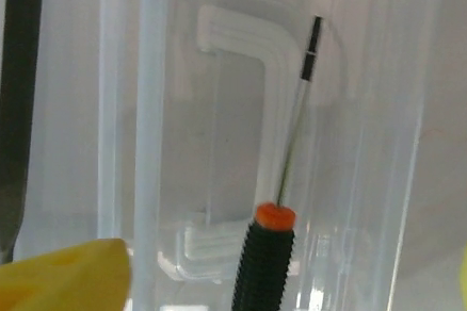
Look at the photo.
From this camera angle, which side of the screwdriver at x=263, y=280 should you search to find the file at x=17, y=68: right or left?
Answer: Left.
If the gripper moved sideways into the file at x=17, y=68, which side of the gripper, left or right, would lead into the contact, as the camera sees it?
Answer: Left.
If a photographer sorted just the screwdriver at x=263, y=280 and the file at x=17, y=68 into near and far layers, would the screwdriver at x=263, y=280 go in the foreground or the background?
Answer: The foreground.
